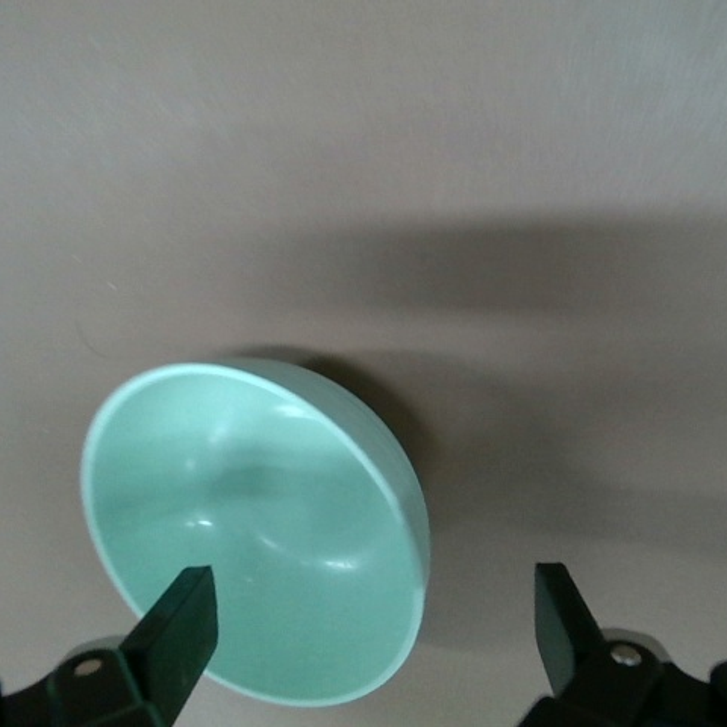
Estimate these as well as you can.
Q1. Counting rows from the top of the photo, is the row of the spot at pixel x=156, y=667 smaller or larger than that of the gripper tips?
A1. The row number is larger for the spot at pixel x=156, y=667.

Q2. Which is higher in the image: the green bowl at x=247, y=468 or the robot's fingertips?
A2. In the image, the green bowl at x=247, y=468 appears higher than the robot's fingertips.

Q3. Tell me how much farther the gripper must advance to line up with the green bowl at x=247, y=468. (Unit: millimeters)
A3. To be level with the green bowl at x=247, y=468, the gripper must still advance 88 millimeters.

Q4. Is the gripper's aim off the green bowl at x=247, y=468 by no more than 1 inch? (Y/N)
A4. N

